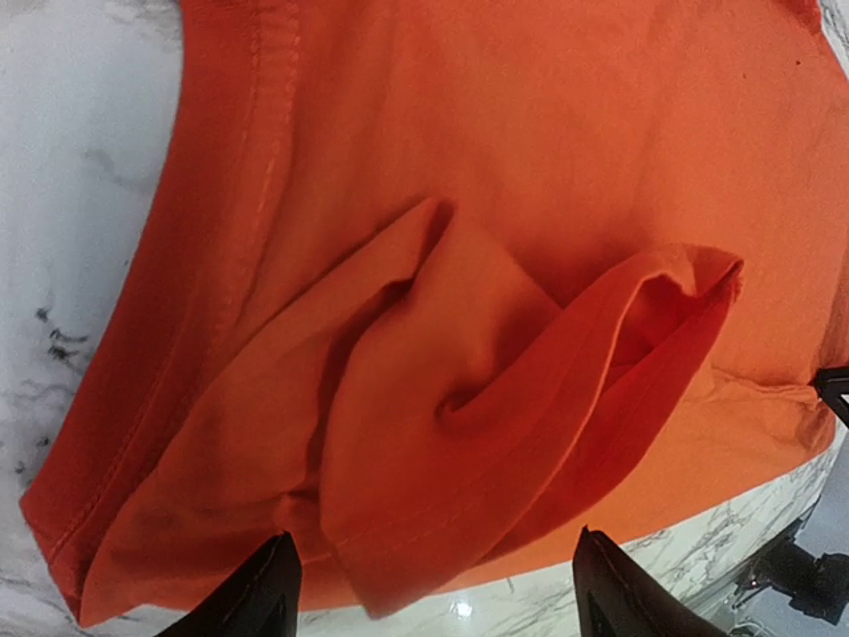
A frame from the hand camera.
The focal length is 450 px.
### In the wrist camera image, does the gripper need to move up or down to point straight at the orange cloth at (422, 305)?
Up.

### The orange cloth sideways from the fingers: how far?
Left 0.3cm.

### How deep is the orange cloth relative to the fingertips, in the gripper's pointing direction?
2.9cm.

